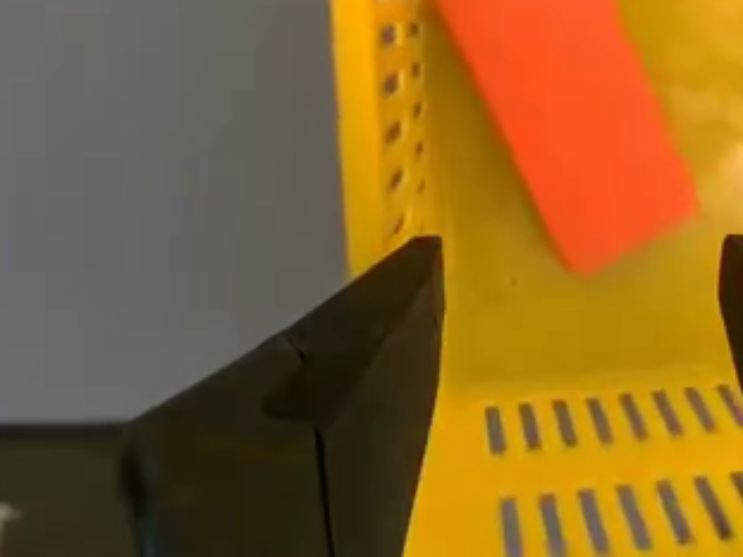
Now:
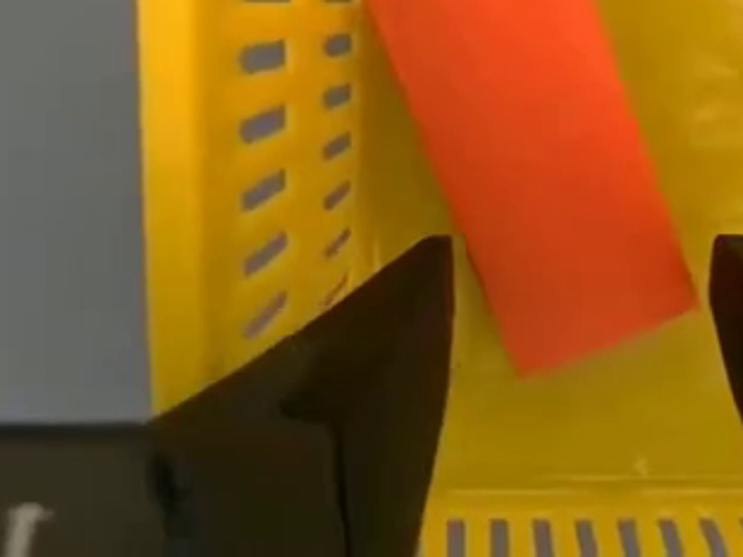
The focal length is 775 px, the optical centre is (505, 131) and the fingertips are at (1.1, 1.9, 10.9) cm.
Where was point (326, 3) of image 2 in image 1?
out of view
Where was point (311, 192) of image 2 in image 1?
[412, 137]
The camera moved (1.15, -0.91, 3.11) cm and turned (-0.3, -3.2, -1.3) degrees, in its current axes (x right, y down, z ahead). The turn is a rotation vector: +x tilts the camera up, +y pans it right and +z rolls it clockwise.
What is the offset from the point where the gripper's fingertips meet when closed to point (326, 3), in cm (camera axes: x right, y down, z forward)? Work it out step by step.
Match in image 1: out of view, so can't triangulate
Depth: about 10.1 cm
Right of the camera = (x - centre x) * depth / focal length = (326 - 505) * 10.1 / 775 = -2.3 cm
Down from the camera = (y - centre y) * depth / focal length = (3 - 131) * 10.1 / 775 = -1.7 cm
From the fingertips = (right, down, depth) - fingertips = (-2.3, -1.7, 10.1) - (1.1, 1.9, 10.9) = (-3.4, -3.6, -0.8) cm
Between the fingers? no
